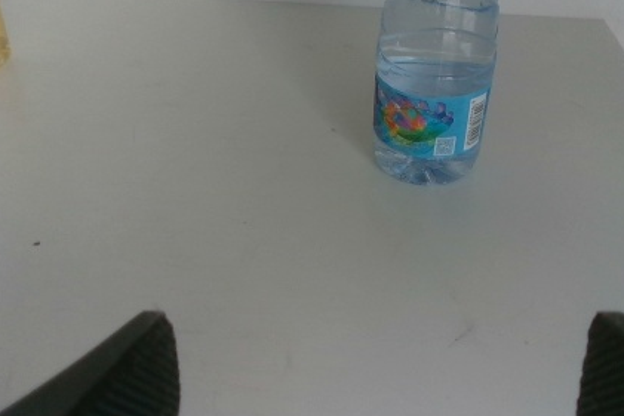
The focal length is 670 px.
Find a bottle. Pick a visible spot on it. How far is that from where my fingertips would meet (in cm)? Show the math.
Where the fingertips would meet: at (385, 355), depth ≈ 11.9 cm
Bottle: at (442, 8), depth ≈ 33.4 cm
Ahead = object depth − fingertip depth = 33.4 − 11.9 = 21.5 cm
Right of the fingertips ≈ 4.0 cm
Down from the fingertips ≈ -11.6 cm
Total distance = √(ahead² + right² + down²) = √(21.5² + 4.0² + (-11.6)²) = 24.8 cm
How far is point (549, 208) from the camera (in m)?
0.380
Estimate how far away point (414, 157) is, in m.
0.377
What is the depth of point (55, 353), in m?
0.285
